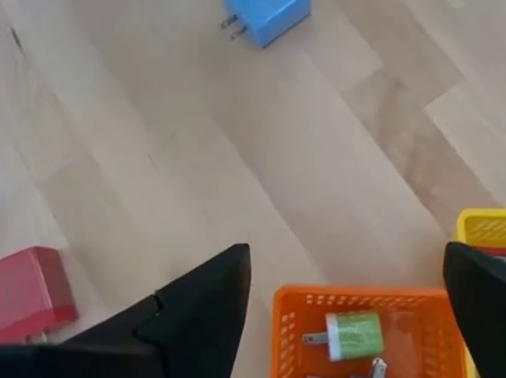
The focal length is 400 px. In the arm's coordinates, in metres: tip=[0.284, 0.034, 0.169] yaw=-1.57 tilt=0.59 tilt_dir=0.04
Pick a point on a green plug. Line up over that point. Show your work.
Green plug: pixel (352, 335)
Going straight down, the gripper lands at: (335, 278)
Offset right in the picture ≈ 0.009 m
Offset up in the picture ≈ -0.037 m
Picture right, in the arm's axes = (cos(yaw), sin(yaw)) = (cos(-1.57), sin(-1.57)) = (0.001, -1.000)
Picture up, in the arm's axes = (-sin(yaw), cos(yaw)) = (1.000, 0.001)
Move = offset right × picture right + offset up × picture up = 0.009 × (0.001, -1.000) + (-0.037) × (1.000, 0.001) = (-0.037, -0.009) m
Goal = tip + move = (0.284, 0.034) + (-0.037, -0.009) = (0.247, 0.025) m
Length of the move = √((-0.037)² + (-0.009)²) = 0.038 m
Lined up before moving (within 0.02 m)? 0.038 ≥ 0.02, so no
